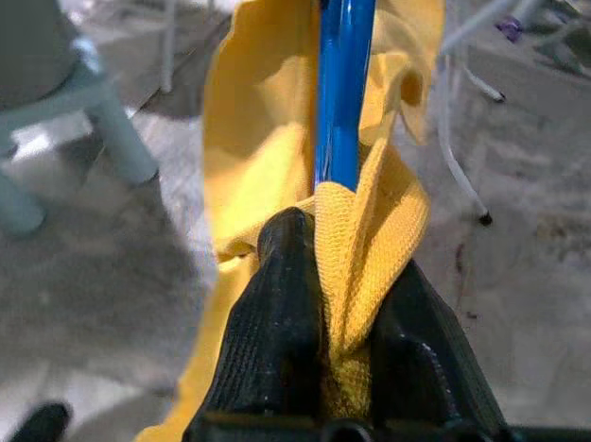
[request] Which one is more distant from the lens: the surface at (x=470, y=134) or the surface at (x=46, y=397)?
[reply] The surface at (x=470, y=134)
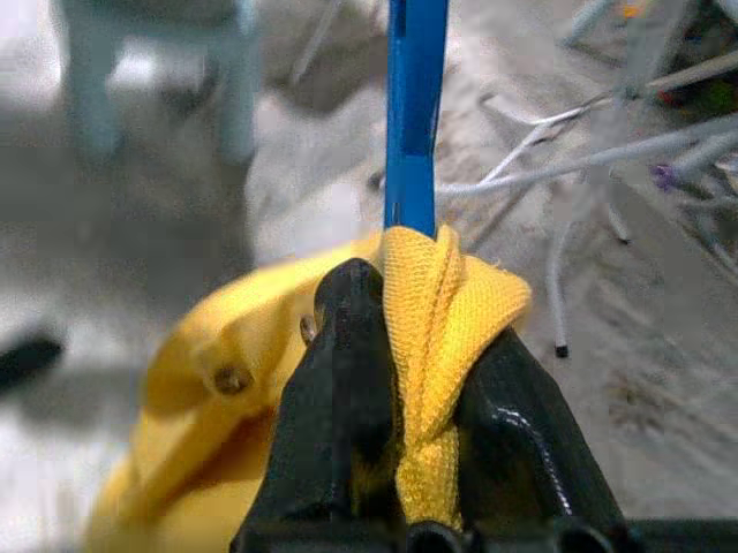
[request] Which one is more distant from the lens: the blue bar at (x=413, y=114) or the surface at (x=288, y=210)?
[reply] The surface at (x=288, y=210)
